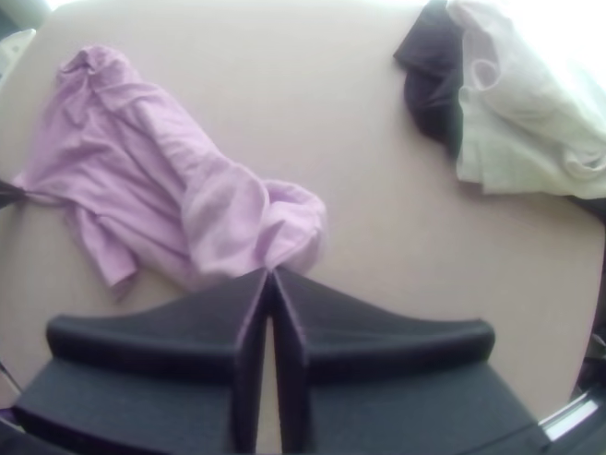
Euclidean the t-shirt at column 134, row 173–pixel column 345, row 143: 23.6 cm
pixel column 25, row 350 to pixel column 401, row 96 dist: 61.6 cm
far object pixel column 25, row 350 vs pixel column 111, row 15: Pixel column 111, row 15
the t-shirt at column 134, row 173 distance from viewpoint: 31.8 cm
